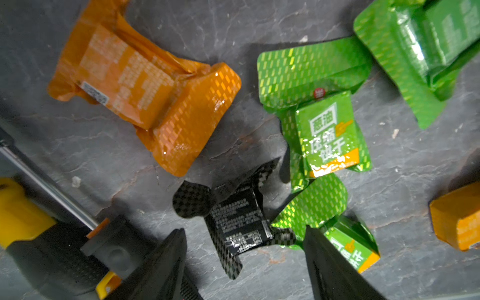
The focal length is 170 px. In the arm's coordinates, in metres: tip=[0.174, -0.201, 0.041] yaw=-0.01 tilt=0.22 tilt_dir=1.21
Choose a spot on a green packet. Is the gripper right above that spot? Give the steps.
Green packet: pixel (420, 36)
Where the gripper would land: (241, 227)
Offset right in the image ~ 0.101 m
Offset up in the image ~ 0.104 m
Image right, in the arm's axes = (cos(yaw), sin(yaw)) = (cos(-0.01), sin(-0.01)) = (1.000, -0.010)
Image up, in the arm's axes = (-sin(yaw), cos(yaw)) = (0.010, 1.000)
Move = offset right * image right + offset up * image up = 0.101 * (1.000, -0.010) + 0.104 * (0.010, 1.000) = (0.102, 0.103) m
Goal = tip + move = (0.174, -0.201) + (0.102, 0.103) = (0.276, -0.098) m
Distance to move = sqrt(0.102**2 + 0.103**2) = 0.145 m
Lined up (within 0.02 m)? 0.145 >= 0.02, so no
